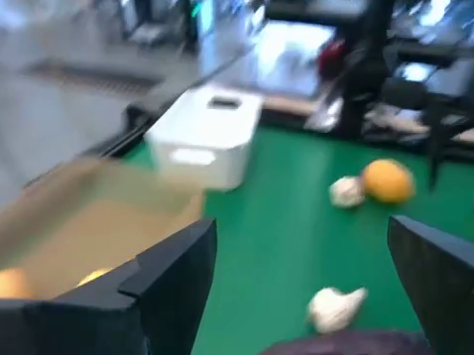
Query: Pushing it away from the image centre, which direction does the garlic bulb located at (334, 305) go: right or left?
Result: right
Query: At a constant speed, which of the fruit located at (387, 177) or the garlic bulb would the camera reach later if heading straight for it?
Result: the fruit
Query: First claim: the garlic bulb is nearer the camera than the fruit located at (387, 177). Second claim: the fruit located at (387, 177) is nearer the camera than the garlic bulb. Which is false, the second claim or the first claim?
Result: the second claim
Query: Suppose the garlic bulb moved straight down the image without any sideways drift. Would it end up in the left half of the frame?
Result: no
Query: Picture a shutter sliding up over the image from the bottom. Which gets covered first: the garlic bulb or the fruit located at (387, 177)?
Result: the garlic bulb
